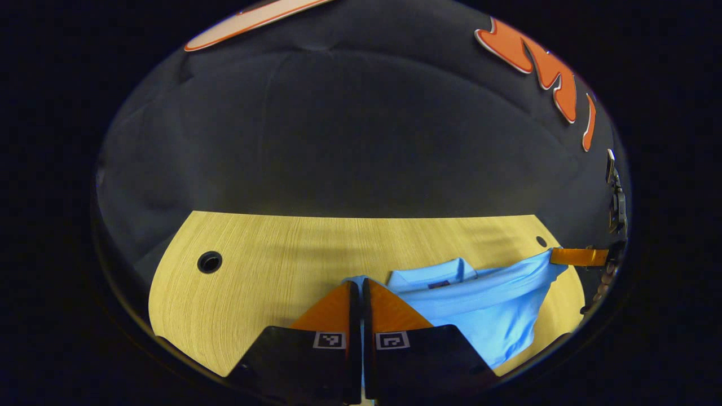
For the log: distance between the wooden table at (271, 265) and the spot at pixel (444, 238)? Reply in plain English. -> 340 mm or so.
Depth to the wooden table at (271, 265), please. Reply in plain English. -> It's roughly 252 mm from the lens.
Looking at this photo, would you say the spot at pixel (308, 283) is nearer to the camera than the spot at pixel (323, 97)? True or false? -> false
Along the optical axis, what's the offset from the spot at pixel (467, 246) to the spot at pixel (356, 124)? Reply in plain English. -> Close to -116 mm.
